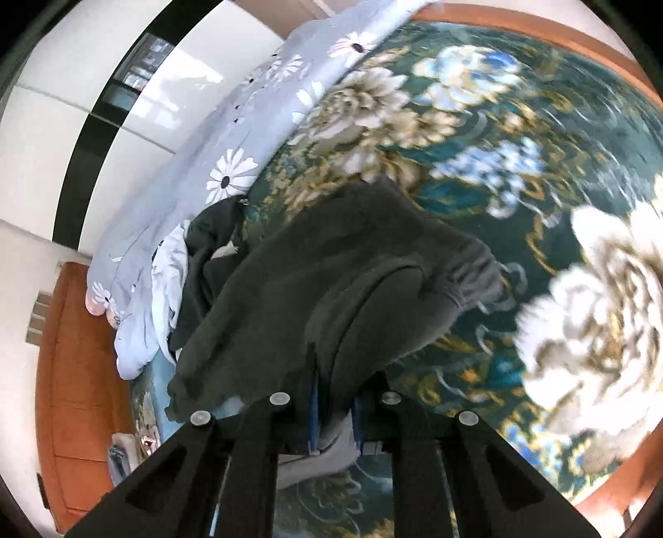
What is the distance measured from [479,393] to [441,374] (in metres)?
0.039

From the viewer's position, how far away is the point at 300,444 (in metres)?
0.066

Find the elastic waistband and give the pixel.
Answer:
[476,273]

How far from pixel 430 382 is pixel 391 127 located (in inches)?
13.05

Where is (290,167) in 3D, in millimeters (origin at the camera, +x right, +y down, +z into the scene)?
(-74, -218, 443)

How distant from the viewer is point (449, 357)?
0.198 m

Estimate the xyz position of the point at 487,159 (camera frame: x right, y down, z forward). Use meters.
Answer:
(0.168, -0.132, 0.211)

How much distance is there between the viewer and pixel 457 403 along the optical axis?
181mm

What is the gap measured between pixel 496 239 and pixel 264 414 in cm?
22.6

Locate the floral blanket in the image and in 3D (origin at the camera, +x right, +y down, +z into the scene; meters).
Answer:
(518, 136), at (0.207, -0.161, 0.187)

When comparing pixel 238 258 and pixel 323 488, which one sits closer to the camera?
pixel 323 488

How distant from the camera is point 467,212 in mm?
218

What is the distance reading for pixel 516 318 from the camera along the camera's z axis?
6.59 inches

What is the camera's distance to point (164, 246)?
1.932 ft

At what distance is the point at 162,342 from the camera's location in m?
0.522

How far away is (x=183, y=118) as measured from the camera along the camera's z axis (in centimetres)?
115.4

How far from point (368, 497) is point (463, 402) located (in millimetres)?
147

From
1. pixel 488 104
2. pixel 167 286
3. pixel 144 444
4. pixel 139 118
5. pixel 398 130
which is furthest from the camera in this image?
pixel 139 118

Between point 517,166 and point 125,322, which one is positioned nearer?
point 517,166
